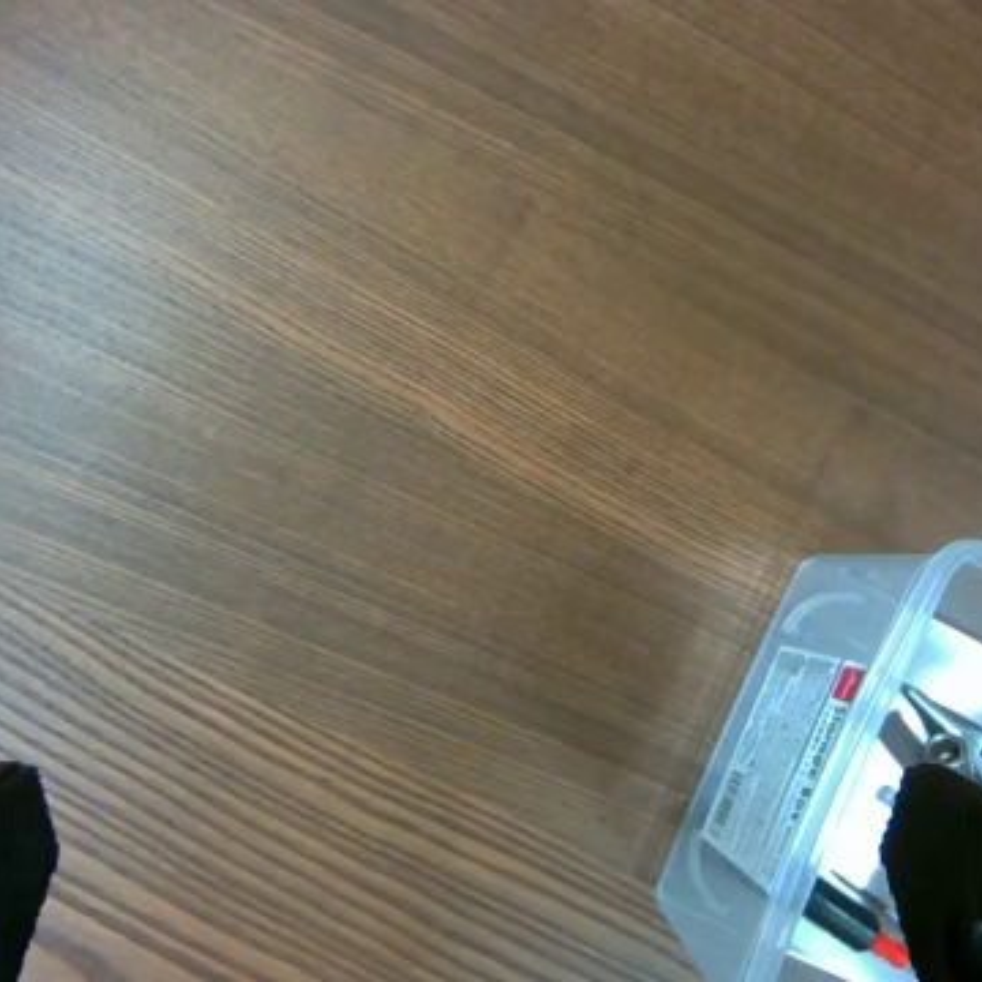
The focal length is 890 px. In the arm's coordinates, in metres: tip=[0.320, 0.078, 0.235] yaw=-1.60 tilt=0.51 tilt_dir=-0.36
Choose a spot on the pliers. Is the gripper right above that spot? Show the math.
Pliers: pixel (961, 746)
Where the gripper would land: (358, 594)
Error right in the picture ≈ 0.263 m
Error up in the picture ≈ -0.067 m
Picture right, in the arm's axes = (cos(yaw), sin(yaw)) = (cos(-1.60), sin(-1.60)) = (-0.029, -1.000)
Picture up, in the arm's axes = (-sin(yaw), cos(yaw)) = (1.000, -0.029)
Move = error right × picture right + error up × picture up = 0.263 × (-0.029, -1.000) + (-0.067) × (1.000, -0.029) = (-0.075, -0.261) m
Goal = tip + move = (0.320, 0.078) + (-0.075, -0.261) = (0.245, -0.183) m
Length of the move = √((-0.075)² + (-0.261)²) = 0.272 m
Lined up (within 0.02 m)? 0.272 ≥ 0.02, so no
